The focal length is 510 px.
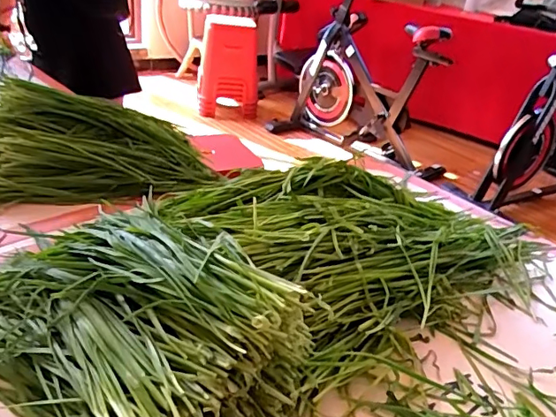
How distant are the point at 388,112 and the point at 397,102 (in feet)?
0.262

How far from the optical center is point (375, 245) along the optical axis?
561 mm

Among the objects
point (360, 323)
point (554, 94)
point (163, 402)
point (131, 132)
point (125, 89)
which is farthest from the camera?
point (554, 94)

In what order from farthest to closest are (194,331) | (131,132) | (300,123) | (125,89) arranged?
(300,123), (125,89), (131,132), (194,331)

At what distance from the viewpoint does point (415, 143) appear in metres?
2.770

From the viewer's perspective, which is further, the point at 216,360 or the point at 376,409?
the point at 376,409

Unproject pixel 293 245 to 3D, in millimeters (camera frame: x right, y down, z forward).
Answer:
(15, 37, 511)

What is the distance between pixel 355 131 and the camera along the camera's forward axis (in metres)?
2.860

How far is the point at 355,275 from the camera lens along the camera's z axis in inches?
20.39

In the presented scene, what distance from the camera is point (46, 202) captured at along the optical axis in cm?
66.2

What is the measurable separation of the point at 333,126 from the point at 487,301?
2406mm

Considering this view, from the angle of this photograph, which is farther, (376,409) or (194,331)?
(376,409)

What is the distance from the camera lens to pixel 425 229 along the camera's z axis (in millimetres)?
635

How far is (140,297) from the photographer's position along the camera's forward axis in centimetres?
41.0

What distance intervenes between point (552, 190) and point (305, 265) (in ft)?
8.166

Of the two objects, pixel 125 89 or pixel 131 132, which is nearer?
pixel 131 132

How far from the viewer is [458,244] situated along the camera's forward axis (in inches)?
24.85

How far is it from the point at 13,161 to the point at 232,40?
2.169 meters

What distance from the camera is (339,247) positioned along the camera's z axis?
53.6 centimetres

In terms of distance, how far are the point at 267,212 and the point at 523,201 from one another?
2307 millimetres

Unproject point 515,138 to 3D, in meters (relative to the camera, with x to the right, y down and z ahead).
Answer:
(1.029, -0.304, 2.177)

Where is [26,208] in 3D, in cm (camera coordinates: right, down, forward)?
(-31.8, -0.1, 65.3)

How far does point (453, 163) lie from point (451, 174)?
0.257 feet
